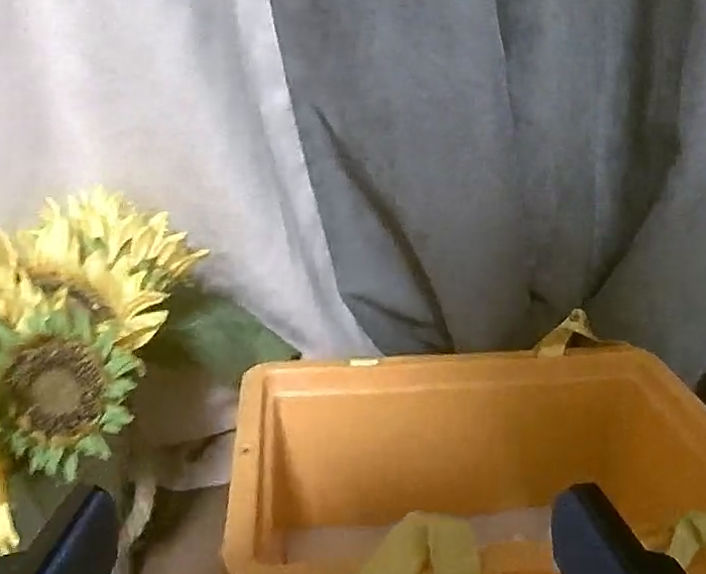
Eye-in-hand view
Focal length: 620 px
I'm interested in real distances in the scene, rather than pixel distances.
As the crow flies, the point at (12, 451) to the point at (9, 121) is 248 mm.
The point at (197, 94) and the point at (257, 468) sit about 219 mm from each other.
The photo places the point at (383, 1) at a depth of 345 mm.
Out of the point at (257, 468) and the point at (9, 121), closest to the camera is the point at (257, 468).
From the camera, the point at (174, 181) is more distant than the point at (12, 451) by 170 mm.
